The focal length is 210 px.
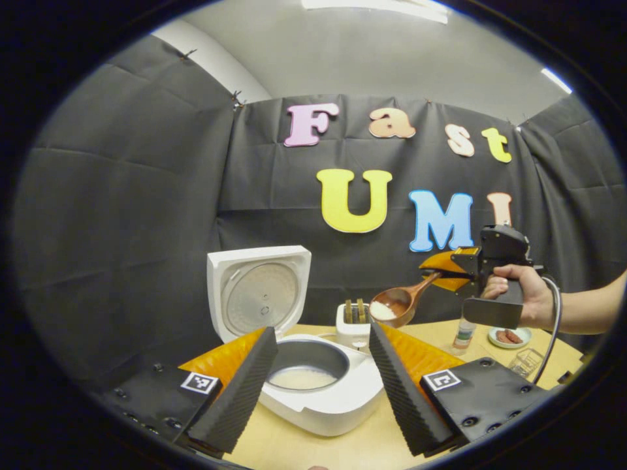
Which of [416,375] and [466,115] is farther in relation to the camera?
[466,115]

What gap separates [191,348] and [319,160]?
3.913ft

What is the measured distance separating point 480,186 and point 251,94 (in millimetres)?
2535

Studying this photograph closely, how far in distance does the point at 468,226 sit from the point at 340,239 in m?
0.658

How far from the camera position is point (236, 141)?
104.0cm

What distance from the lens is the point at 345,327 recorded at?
1.861ft

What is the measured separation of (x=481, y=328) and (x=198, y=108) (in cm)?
181.4

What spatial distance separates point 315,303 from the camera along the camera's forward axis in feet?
3.134

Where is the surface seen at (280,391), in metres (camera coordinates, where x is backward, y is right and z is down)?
(-0.291, -0.067, 0.344)

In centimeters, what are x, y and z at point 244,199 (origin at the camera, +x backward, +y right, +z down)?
(-100.2, -34.9, -20.5)

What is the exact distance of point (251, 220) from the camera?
991mm

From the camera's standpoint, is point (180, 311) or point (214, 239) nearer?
point (180, 311)

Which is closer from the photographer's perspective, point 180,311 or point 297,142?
point 180,311

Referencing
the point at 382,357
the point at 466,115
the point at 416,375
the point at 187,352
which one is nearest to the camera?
the point at 416,375

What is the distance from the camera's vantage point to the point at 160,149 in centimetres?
60.9

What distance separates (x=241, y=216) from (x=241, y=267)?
688 mm

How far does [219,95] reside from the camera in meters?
0.888

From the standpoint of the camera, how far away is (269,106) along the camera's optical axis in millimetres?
1043

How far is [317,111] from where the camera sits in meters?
1.009

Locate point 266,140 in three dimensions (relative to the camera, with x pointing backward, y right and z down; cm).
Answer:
(-102.5, -26.0, -59.1)

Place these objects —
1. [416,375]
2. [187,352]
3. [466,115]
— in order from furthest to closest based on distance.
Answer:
[466,115]
[187,352]
[416,375]

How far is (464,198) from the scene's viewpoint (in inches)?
32.87

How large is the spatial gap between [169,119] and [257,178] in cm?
58.1
